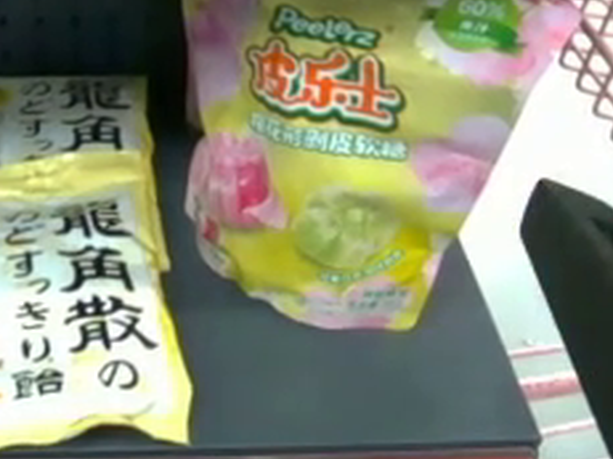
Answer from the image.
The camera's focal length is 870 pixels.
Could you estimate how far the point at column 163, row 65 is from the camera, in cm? 55.9
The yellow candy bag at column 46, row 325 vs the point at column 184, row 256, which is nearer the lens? yellow candy bag at column 46, row 325
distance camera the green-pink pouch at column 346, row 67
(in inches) 15.2
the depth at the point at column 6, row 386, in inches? 14.6
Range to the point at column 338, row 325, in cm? 45.8
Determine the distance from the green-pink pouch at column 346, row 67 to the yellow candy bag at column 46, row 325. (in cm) 18.0
